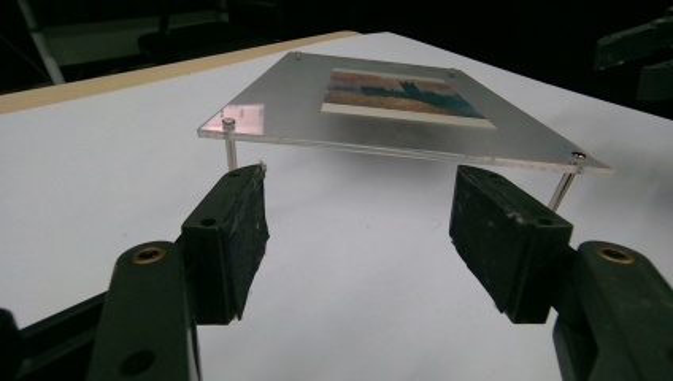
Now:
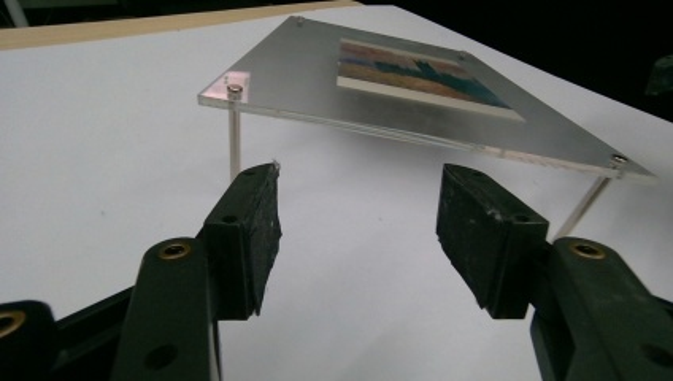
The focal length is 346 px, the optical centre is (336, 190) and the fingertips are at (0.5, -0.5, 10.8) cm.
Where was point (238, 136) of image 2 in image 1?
[235, 162]
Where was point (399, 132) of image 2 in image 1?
[382, 148]
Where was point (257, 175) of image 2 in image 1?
[242, 177]
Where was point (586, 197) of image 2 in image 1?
[556, 193]
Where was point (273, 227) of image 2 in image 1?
[259, 229]
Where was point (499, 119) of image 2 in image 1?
[473, 129]
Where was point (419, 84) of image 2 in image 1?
[400, 104]
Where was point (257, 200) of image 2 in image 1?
[240, 203]
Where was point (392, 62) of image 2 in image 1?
[378, 86]
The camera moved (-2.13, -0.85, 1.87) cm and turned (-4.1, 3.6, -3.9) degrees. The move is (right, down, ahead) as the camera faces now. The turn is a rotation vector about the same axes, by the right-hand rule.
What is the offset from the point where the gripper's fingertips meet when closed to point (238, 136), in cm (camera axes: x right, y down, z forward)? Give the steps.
Match in image 1: (235, 162)
Lens distortion: small
Without the rotation = (235, 162) rotated by (4.1, -3.6, 3.9) degrees = (213, 128)
Parallax in x = 213 - 238 = -25 px
Pixels from centre = 213 - 336 = -123 px
Depth = (focal length × move right - pixels from centre × move ahead) / parallax = (346 × (-2.13) - (-123) × 1.87) / (-25) = (-736.98 - (-230.01)) / (-25) = -506.97 / (-25) = 20.3 cm
Right of the camera = (x - centre x) × depth / focal length = (238 - 336) × 20.3 / 346 = -5.7 cm
Down from the camera = (y - centre y) × depth / focal length = (136 - 190) × 20.3 / 346 = -3.2 cm
From the fingertips = (right, down, depth) - fingertips = (-5.7, -3.2, 20.3) - (0.5, -0.5, 10.8) = (-6.2, -2.7, 9.5) cm
Between the fingers? no
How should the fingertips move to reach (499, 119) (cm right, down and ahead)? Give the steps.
Match in image 1: (473, 129)
Lens distortion: small
Without the rotation = (473, 129) rotated by (4.1, -3.6, 3.9) degrees = (455, 114)
Parallax in x = 455 - 499 = -44 px
Pixels from centre = 455 - 336 = 119 px
Depth = (focal length × move right - pixels from centre × move ahead) / parallax = (346 × (-2.13) - 119 × 1.87) / (-44) = (-736.98 - 222.53) / (-44) = -959.51 / (-44) = 21.8 cm
Right of the camera = (x - centre x) × depth / focal length = (499 - 336) × 21.8 / 346 = 10.3 cm
Down from the camera = (y - centre y) × depth / focal length = (119 - 190) × 21.8 / 346 = -4.5 cm
From the fingertips = (right, down, depth) - fingertips = (10.3, -4.5, 21.8) - (0.5, -0.5, 10.8) = (9.8, -4.0, 11.0) cm
Between the fingers? no
